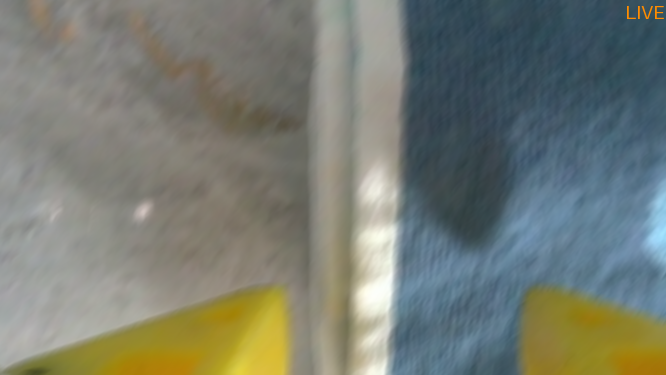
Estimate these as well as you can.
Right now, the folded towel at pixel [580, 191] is 4 centimetres from the gripper tips.
